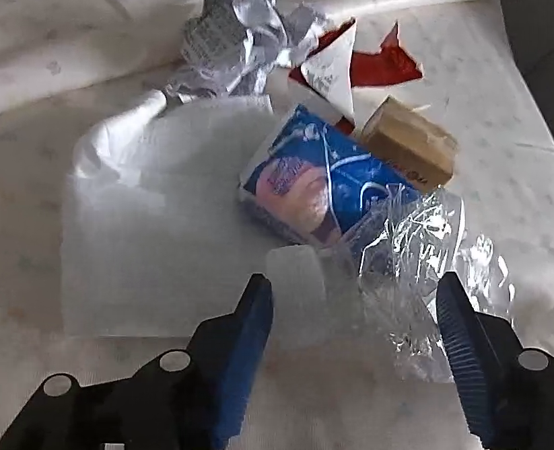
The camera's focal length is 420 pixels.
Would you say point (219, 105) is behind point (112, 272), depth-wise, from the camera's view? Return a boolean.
true
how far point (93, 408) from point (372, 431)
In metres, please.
about 0.101 metres
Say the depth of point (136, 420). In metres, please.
about 0.067 metres
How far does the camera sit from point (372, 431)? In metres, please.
about 0.136 metres
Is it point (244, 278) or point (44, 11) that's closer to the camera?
point (244, 278)
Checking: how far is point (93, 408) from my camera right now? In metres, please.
about 0.075 metres
